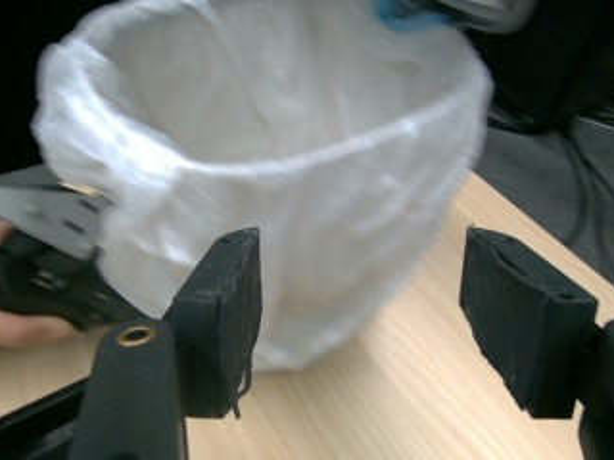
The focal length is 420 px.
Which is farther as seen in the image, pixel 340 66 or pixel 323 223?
pixel 340 66

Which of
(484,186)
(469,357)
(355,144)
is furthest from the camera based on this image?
(484,186)

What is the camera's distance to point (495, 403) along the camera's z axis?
0.346 meters

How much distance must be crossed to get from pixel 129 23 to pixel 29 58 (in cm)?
93.5

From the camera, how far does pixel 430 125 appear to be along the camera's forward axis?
196 mm

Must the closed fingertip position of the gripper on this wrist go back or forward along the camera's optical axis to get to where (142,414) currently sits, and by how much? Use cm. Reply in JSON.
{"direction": "back", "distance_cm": 6.0}

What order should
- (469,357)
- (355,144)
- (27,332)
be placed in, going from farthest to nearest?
(469,357), (27,332), (355,144)

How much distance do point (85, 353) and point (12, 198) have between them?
0.173m

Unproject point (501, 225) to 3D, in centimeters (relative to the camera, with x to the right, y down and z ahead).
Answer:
(23.0, -0.6, 48.1)

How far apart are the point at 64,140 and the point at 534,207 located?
1.527 metres

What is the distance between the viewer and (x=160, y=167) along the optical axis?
168mm

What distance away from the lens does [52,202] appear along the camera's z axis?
0.262m

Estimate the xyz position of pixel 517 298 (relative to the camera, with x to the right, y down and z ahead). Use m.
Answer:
(0.040, 0.013, 0.077)

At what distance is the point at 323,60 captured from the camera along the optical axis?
33.2cm

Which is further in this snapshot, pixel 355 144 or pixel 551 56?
pixel 551 56

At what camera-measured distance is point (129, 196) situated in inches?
6.94

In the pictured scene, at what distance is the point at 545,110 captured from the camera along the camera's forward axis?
1612 millimetres

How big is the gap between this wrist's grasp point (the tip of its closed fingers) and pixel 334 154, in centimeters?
7.3

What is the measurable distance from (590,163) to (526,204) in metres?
0.419

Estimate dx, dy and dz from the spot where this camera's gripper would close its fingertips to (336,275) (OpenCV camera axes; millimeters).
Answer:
(2, 18, 114)

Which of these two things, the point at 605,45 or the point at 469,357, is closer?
the point at 469,357

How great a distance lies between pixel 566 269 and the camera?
44.1cm

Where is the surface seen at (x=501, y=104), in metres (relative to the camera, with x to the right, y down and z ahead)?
(0.841, -0.542, 1.755)

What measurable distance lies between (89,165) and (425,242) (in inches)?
7.56

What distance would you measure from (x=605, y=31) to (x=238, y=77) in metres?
1.564

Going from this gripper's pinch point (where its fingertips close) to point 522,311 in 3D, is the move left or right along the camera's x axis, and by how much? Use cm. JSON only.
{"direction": "right", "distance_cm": 2.6}

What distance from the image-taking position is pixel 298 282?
0.709 feet
